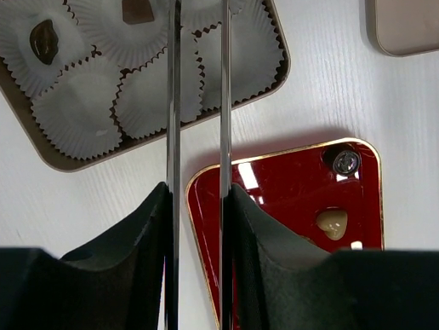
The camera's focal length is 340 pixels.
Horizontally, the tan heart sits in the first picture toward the right.
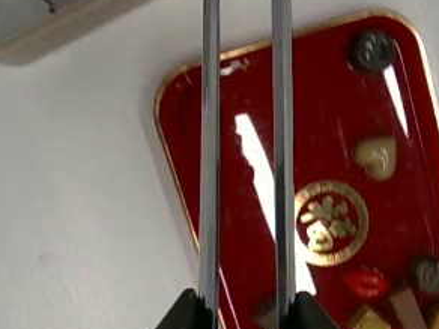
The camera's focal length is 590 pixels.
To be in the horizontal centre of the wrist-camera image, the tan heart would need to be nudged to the left.
